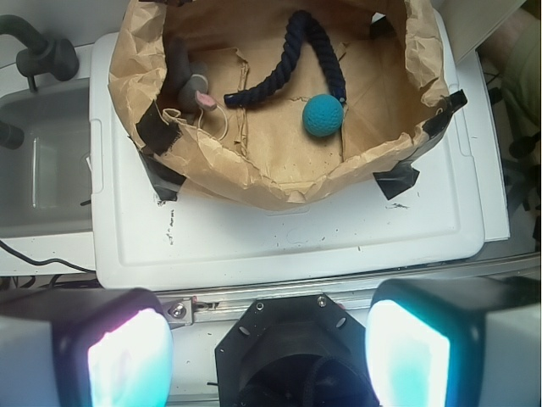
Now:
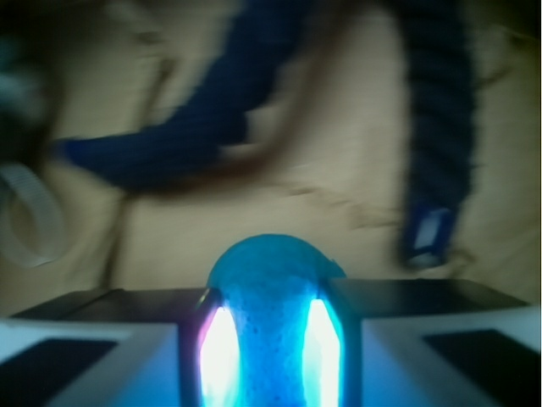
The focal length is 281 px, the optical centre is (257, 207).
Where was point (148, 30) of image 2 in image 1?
[237, 58]
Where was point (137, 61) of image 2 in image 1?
[236, 69]
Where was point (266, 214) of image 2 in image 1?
[290, 107]
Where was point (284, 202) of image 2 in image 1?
[294, 102]
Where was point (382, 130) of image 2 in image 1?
[315, 78]
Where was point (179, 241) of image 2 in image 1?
[266, 120]
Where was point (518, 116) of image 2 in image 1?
[351, 66]
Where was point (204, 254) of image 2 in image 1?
[275, 122]
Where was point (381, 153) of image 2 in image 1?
[317, 84]
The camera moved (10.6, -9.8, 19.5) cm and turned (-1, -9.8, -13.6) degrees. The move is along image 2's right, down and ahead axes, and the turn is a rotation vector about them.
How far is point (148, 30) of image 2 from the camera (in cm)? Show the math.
In image 1: (237, 58)
Lens distortion: too large to triangulate
Depth ≈ 9.5 cm
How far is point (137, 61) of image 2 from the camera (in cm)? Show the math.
In image 1: (236, 69)
Lens distortion: too large to triangulate
Depth ≈ 9.6 cm
